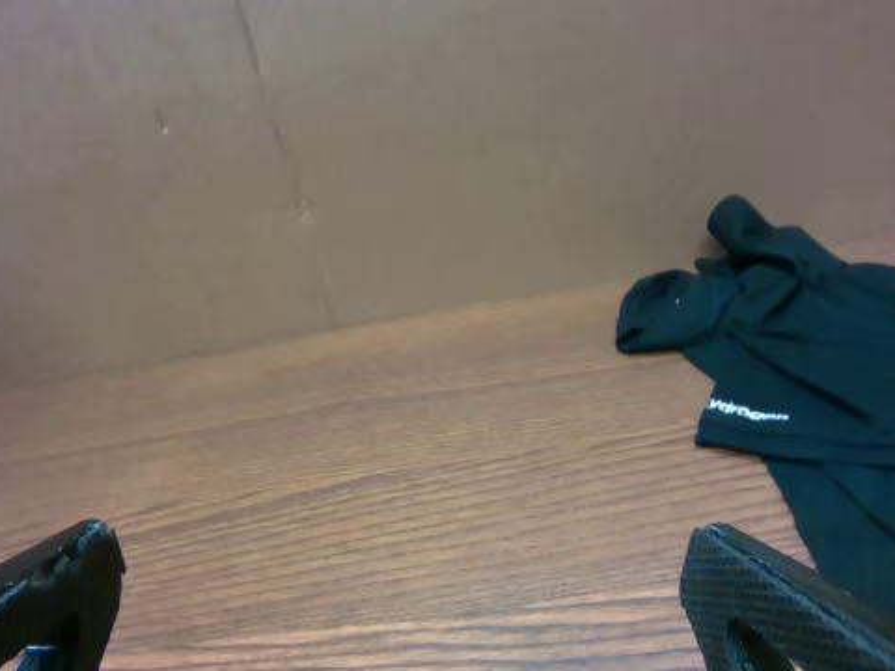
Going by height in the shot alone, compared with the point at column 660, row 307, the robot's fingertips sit lower.
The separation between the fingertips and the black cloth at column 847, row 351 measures 402 millimetres.
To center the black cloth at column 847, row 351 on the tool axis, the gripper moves 281 millimetres to the right and 97 millimetres down.
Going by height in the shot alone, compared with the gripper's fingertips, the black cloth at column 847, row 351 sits higher.
